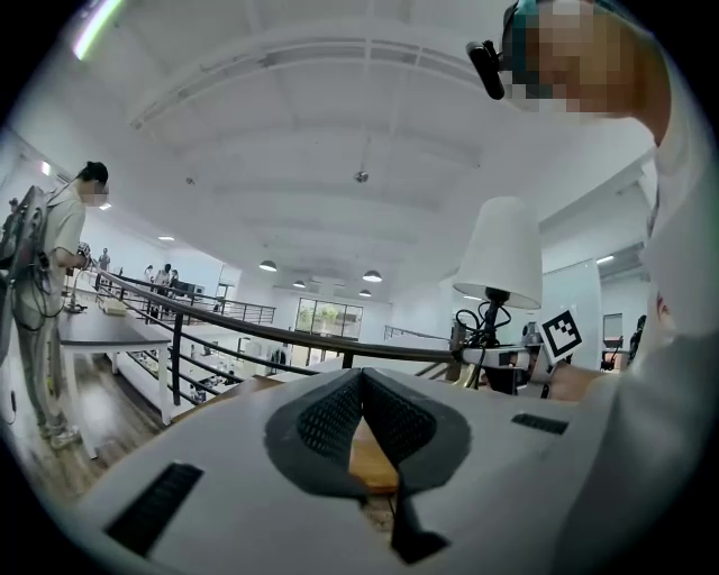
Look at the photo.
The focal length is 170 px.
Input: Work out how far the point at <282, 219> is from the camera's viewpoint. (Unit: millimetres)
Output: The camera is 4146 millimetres from the point at <282, 219>.
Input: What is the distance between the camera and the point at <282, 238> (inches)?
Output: About 200.7 inches.
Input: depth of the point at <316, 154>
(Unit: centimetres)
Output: The camera is 223.3 centimetres from the point at <316, 154>.
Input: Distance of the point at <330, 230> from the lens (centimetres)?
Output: Depth: 444.8 centimetres.
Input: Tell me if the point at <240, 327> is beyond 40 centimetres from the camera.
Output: Yes.
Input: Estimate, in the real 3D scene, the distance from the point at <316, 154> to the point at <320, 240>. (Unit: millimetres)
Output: approx 2919 millimetres
